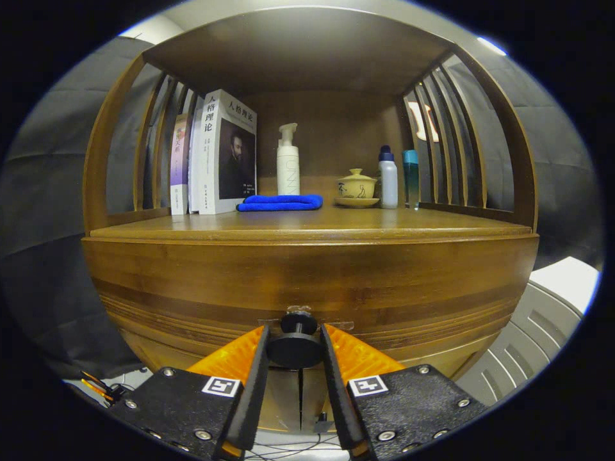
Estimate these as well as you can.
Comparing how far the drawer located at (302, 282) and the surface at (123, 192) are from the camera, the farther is the surface at (123, 192).
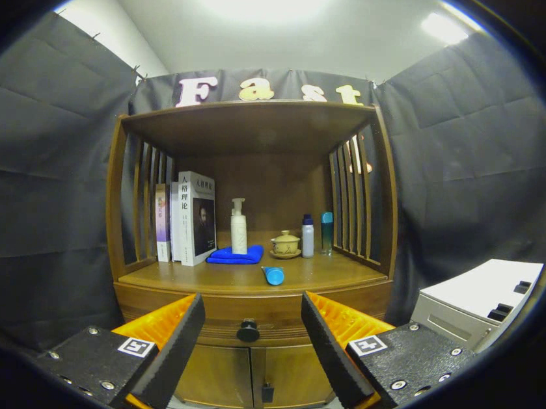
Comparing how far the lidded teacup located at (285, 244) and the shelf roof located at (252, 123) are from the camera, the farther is the lidded teacup.
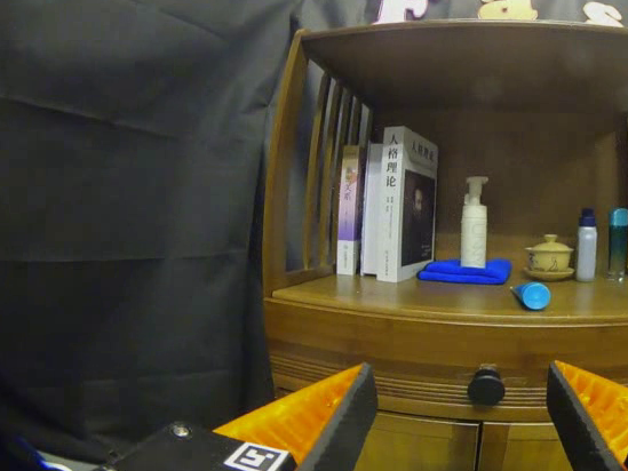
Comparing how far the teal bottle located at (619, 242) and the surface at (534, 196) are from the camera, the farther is the surface at (534, 196).
